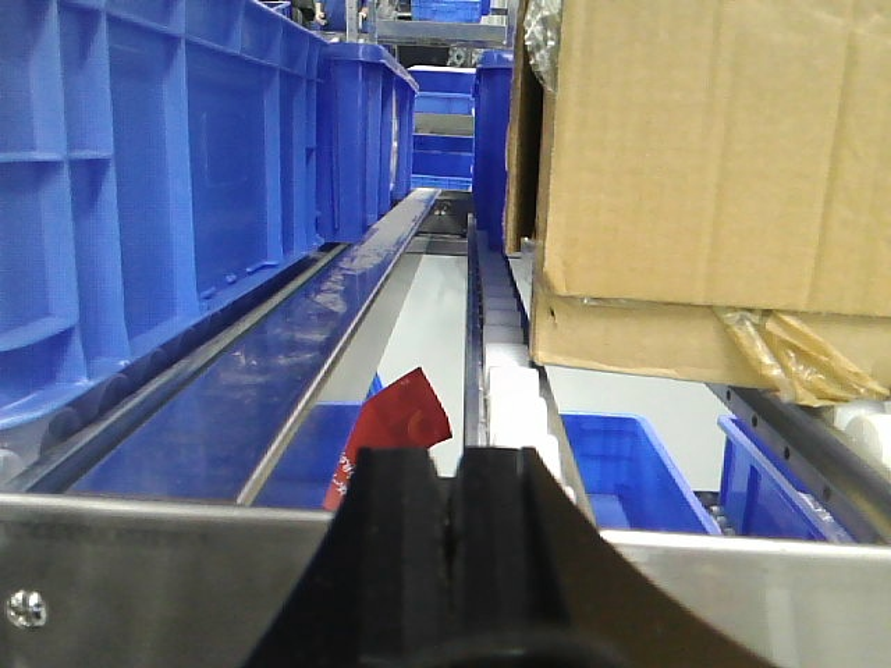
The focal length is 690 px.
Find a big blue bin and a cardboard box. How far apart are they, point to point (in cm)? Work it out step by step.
Big blue bin: pixel (366, 96), depth ≈ 62.1 cm
Cardboard box: pixel (713, 135), depth ≈ 27.1 cm
Gap across the image ≈ 21.4 cm
Depth gap = 62.1 - 27.1 = 35.0 cm
Total distance = √(gap across the image² + depth gap²) = √(21.4² + 35.0²) = 41.0 cm
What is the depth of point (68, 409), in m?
0.229
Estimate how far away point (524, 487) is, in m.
0.097
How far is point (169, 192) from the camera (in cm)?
31.0
